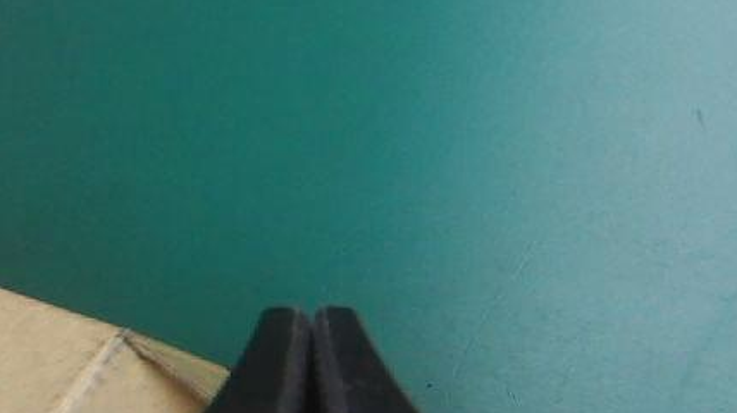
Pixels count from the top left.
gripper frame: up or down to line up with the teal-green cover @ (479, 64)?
The gripper should go down.
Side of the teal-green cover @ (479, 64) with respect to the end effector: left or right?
That's right.
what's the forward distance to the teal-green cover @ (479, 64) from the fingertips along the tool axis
Approximately 337 millimetres.
